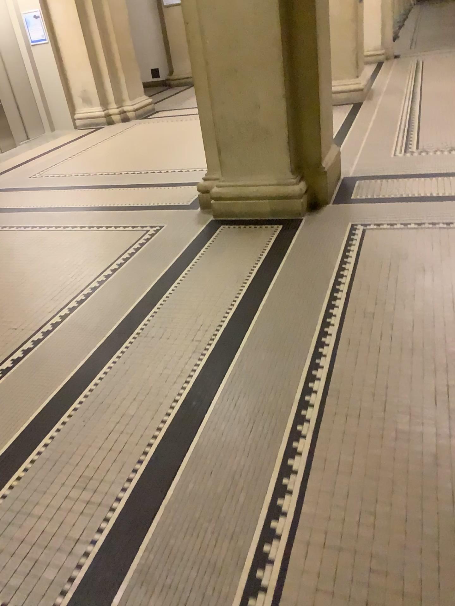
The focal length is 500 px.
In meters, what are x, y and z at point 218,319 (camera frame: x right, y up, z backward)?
(-0.04, -0.12, -2.53)

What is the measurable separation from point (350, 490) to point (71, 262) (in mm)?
2539

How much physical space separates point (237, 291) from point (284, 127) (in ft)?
4.29

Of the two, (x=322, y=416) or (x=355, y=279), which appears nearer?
(x=322, y=416)

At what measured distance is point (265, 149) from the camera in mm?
3500

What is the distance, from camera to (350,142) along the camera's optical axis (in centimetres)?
499

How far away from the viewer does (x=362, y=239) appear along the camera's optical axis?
10.2 ft

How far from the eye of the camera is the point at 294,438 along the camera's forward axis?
70.0 inches

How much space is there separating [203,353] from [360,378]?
2.32 feet

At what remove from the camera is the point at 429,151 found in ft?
14.5

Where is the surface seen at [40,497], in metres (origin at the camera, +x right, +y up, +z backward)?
(-0.63, -0.68, -1.71)

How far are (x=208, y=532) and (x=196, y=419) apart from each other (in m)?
0.50

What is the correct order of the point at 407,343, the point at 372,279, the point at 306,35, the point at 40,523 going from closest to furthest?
the point at 40,523 → the point at 407,343 → the point at 372,279 → the point at 306,35

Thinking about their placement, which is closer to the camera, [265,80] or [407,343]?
[407,343]

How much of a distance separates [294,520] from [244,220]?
8.21ft

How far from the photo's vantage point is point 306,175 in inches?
143

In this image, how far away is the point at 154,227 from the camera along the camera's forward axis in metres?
3.82

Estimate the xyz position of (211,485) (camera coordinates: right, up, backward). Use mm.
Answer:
(-51, -621, -1649)

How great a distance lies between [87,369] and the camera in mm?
2326

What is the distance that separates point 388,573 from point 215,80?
3.09 metres

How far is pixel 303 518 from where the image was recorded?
1495 mm

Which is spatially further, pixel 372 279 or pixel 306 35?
pixel 306 35

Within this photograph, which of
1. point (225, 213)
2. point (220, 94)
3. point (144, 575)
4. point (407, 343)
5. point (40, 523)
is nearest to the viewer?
point (144, 575)
